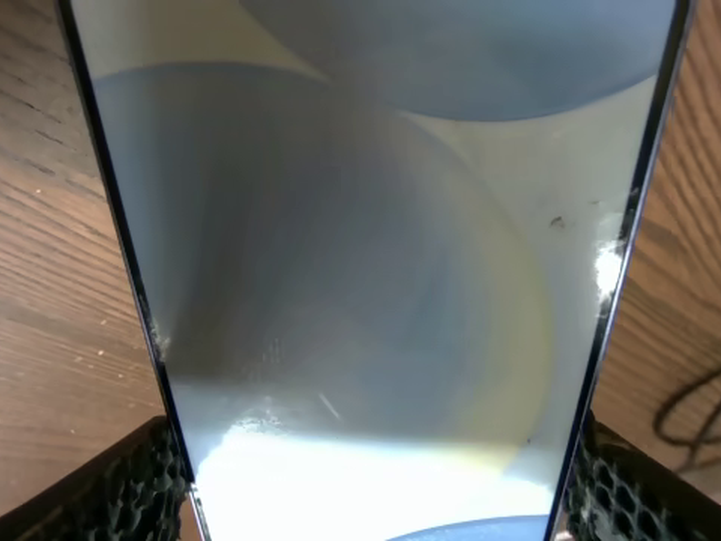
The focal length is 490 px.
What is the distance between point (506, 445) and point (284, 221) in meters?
0.055

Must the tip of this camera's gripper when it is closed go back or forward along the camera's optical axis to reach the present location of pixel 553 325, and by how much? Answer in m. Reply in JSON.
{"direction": "back", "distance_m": 0.021}

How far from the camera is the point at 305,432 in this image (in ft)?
0.287

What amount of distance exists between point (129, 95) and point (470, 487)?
8.6 centimetres

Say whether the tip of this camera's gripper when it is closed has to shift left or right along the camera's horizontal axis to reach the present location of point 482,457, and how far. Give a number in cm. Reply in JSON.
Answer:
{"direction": "right", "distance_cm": 1.8}

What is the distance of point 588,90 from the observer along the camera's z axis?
5.9cm

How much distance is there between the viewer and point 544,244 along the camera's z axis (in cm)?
6.8

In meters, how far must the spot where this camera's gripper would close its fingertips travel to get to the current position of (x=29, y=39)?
0.120

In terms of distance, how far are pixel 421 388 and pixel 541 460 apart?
2.8 centimetres

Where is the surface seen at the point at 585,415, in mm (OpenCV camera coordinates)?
(39, 25, 83)

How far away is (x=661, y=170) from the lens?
0.528ft

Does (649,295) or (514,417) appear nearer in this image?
(514,417)

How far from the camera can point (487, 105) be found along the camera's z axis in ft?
0.201

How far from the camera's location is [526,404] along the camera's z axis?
0.267 feet

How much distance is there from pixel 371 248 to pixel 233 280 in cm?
2.2

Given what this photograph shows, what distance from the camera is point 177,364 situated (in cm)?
8.3

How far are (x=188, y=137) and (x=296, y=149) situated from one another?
15mm

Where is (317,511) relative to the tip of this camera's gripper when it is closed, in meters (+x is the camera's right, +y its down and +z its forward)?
(-0.012, 0.014, 0.002)

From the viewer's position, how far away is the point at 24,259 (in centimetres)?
16.6

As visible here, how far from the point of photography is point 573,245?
6.8 cm

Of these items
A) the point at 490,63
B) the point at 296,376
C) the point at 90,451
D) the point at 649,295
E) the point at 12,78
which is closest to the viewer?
the point at 490,63

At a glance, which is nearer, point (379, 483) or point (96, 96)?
point (96, 96)

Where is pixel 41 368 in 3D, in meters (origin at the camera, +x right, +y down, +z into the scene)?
(-0.136, 0.042, 0.214)

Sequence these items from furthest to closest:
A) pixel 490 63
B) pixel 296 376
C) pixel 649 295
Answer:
pixel 649 295 > pixel 296 376 > pixel 490 63

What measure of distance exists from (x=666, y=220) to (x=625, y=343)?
9.0 centimetres

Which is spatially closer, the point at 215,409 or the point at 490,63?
the point at 490,63

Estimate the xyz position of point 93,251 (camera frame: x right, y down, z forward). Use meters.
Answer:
(-0.088, -0.006, 0.166)
